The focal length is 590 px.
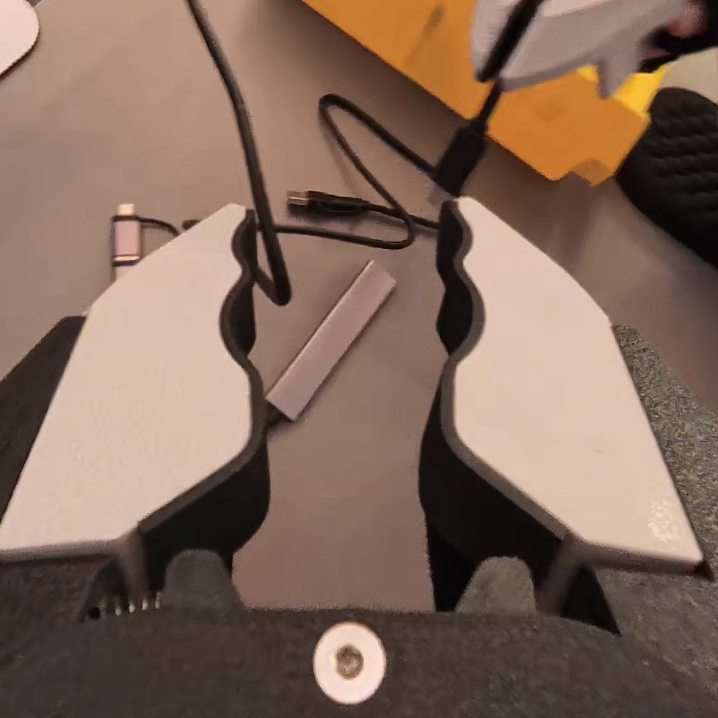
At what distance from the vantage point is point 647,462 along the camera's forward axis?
0.075 metres

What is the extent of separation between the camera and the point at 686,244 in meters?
0.429

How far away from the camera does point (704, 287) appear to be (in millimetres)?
428

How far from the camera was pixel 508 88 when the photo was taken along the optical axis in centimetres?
16.4

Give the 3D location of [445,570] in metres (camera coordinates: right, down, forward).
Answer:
(0.048, 0.107, 0.347)

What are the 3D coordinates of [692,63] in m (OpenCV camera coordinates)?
(0.289, -0.258, 0.470)

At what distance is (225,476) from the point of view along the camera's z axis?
0.237 feet

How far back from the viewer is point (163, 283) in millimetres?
99

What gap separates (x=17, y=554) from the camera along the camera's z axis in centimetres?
6.6

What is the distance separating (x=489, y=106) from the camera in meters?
0.173

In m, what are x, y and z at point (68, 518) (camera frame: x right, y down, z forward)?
(-0.031, 0.016, 0.068)

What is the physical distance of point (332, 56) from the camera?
15.13 inches
